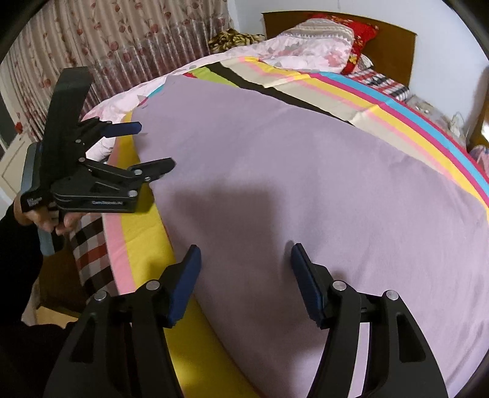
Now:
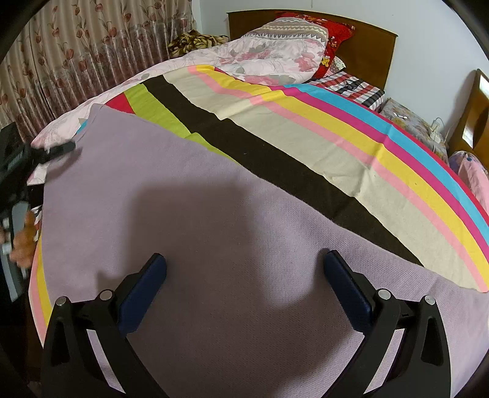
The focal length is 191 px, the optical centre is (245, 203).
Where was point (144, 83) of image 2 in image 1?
[205, 66]
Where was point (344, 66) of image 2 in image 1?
[371, 64]
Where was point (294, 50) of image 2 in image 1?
[323, 48]
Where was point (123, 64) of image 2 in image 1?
[165, 58]
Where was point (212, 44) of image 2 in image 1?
[250, 42]
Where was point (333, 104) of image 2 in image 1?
[345, 83]
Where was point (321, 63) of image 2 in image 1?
[349, 60]
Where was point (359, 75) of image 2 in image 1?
[385, 73]
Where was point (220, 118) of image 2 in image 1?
[266, 87]
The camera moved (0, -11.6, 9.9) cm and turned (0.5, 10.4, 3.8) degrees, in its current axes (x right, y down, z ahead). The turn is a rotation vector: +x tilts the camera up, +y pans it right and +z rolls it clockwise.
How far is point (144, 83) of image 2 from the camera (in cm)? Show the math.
In image 1: (205, 66)
Lens distortion: too large to triangulate
Depth ≈ 28.7 cm
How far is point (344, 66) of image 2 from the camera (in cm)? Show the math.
In image 1: (371, 64)
Lens distortion: too large to triangulate
Depth ≈ 91.9 cm
